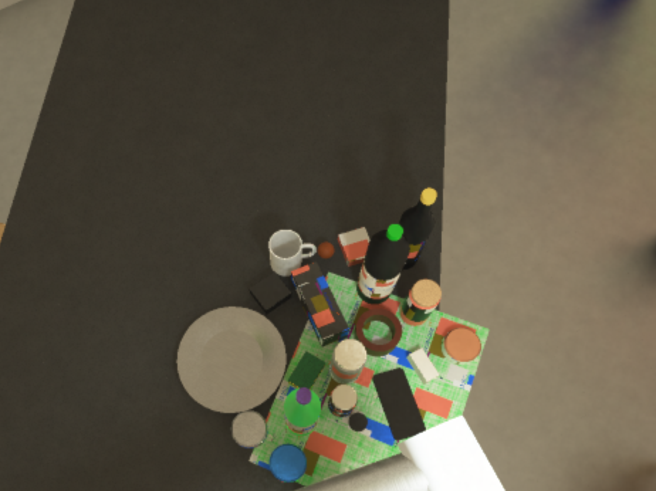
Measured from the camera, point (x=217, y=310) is 1.38 meters away.
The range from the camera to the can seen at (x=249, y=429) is 1.24 meters.
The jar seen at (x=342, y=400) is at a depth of 1.22 meters.
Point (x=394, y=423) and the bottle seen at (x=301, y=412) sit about 0.31 meters from each other.
